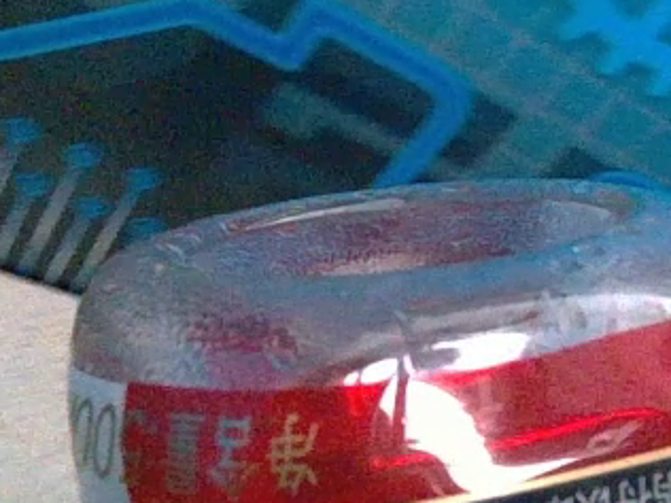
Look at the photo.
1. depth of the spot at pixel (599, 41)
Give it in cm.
45.2 centimeters
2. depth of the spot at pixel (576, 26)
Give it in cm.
44.6 centimeters
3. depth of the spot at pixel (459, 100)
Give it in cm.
48.5 centimeters
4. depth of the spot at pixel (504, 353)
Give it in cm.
5.3 centimeters
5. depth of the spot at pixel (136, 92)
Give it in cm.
48.6 centimeters
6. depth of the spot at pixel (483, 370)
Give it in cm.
5.3 centimeters
